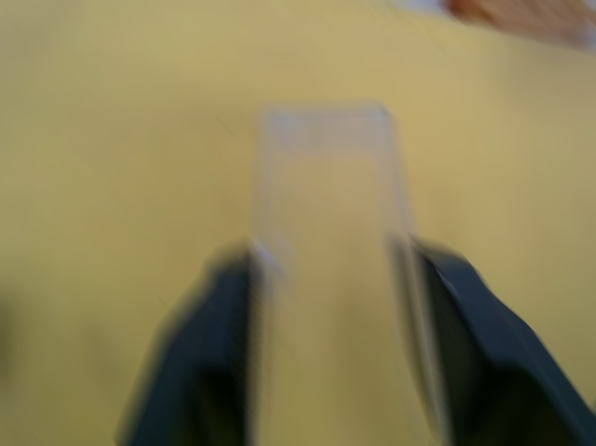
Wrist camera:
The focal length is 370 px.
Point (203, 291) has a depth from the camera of 71 millimeters.
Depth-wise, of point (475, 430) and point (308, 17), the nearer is point (475, 430).
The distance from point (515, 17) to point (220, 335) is 334 millimeters.
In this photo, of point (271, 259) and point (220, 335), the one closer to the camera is point (220, 335).
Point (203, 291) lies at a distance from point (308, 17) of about 242 millimeters.
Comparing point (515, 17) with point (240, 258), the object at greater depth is point (515, 17).
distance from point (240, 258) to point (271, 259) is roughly 12 millimeters
